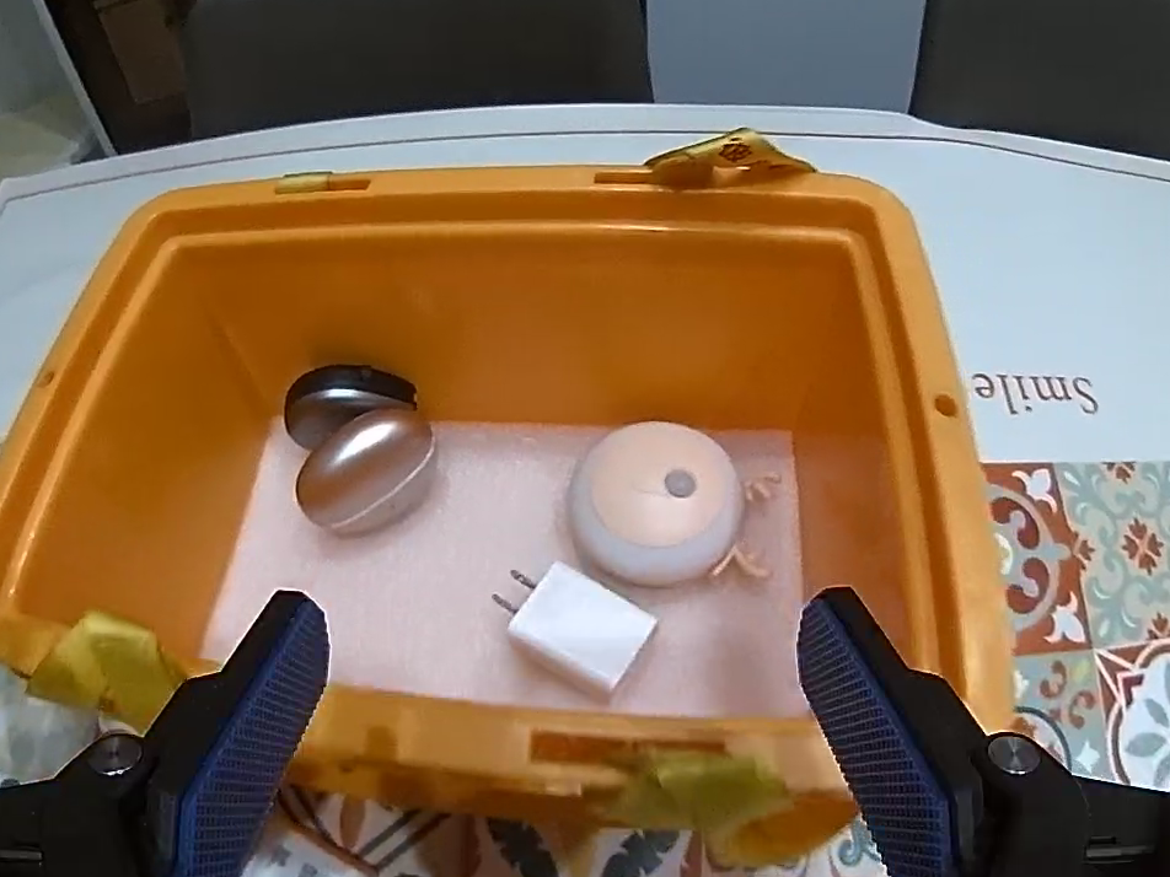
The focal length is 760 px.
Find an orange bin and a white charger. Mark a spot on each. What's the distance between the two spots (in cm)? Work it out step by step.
Orange bin: at (540, 297), depth ≈ 28.5 cm
White charger: at (574, 624), depth ≈ 27.3 cm
Offset in the image plane ≈ 12.2 cm
Depth offset = 28.5 - 27.3 = 1.2 cm
Distance = √(offset in the image plane² + depth offset²) = √(12.2² + 1.2²) = 12.3 cm
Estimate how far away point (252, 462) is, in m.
0.350
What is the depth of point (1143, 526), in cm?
30.4
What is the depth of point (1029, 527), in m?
0.314
